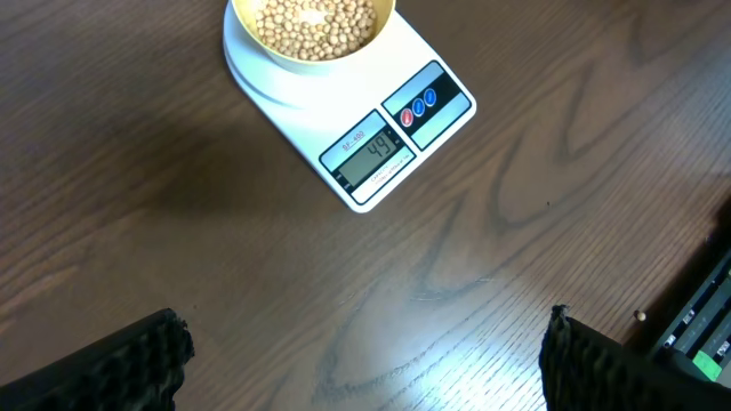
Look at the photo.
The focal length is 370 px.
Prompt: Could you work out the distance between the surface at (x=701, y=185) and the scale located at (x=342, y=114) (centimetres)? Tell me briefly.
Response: The distance separating the surface at (x=701, y=185) and the scale located at (x=342, y=114) is roughly 36.3 centimetres.

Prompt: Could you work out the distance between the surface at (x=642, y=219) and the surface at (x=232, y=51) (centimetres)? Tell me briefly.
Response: The distance separating the surface at (x=642, y=219) and the surface at (x=232, y=51) is roughly 40.5 centimetres.

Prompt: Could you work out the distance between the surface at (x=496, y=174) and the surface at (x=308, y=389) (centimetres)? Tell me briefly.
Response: The distance separating the surface at (x=496, y=174) and the surface at (x=308, y=389) is roughly 25.2 centimetres.

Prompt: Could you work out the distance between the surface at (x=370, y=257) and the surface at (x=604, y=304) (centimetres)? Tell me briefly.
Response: The distance separating the surface at (x=370, y=257) and the surface at (x=604, y=304) is roughly 22.1 centimetres.

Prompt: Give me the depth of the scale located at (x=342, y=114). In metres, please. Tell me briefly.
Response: From the viewpoint of this photo, the scale located at (x=342, y=114) is 0.318 metres away.

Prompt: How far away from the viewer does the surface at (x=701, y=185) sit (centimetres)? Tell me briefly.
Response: The depth of the surface at (x=701, y=185) is 36.6 centimetres.

